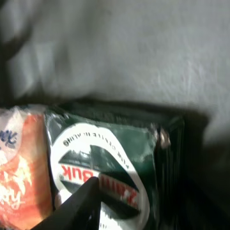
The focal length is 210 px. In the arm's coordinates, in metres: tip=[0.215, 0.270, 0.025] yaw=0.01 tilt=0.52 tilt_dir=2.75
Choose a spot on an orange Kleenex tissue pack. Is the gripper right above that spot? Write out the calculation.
Orange Kleenex tissue pack: pixel (12, 167)
Where the gripper would land: (136, 188)
Offset right in the image ≈ -0.050 m
Offset up in the image ≈ 0.010 m
Image right, in the arm's axes = (cos(yaw), sin(yaw)) = (cos(0.01), sin(0.01)) = (1.000, 0.010)
Image up, in the arm's axes = (-sin(yaw), cos(yaw)) = (-0.010, 1.000)
Move = offset right × image right + offset up × image up = -0.050 × (1.000, 0.010) + 0.010 × (-0.010, 1.000) = (-0.050, 0.009) m
Goal = tip + move = (0.215, 0.270) + (-0.050, 0.009) = (0.165, 0.279) m
Distance to move = √((-0.050)² + 0.009²) = 0.051 m
Lined up (within 0.02 m)? 0.051 ≥ 0.02, so no
